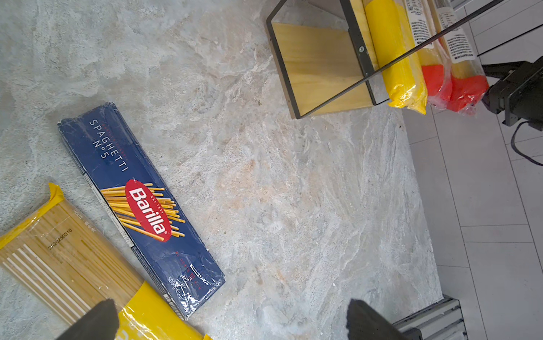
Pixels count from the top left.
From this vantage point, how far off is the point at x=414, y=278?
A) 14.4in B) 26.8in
B)
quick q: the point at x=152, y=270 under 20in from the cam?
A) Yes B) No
A)
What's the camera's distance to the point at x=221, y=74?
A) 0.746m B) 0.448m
B)
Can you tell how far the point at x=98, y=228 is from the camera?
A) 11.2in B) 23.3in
A)
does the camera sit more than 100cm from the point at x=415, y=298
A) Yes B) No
B)
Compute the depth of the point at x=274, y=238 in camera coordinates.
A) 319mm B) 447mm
B)
